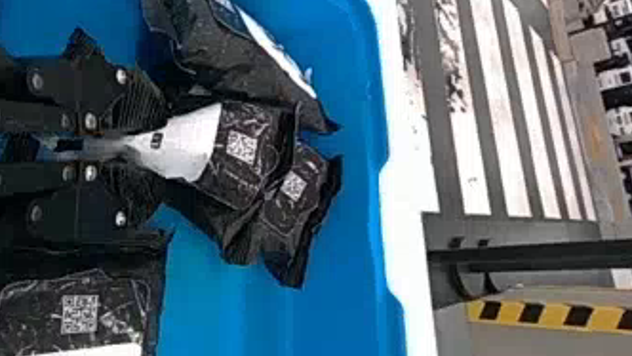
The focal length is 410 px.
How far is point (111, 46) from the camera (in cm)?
22.4
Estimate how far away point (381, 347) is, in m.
0.23
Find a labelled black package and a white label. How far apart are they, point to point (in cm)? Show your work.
Labelled black package: at (231, 59), depth ≈ 20.9 cm
White label: at (80, 305), depth ≈ 15.6 cm
Difference in the image plane ≈ 11.5 cm
Depth difference = 20.9 - 15.6 = 5.3 cm
Straight-line distance = sqrt(difference in the image plane^2 + depth difference^2) = sqrt(11.5^2 + 5.3^2) = 12.7 cm
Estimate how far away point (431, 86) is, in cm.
238.1
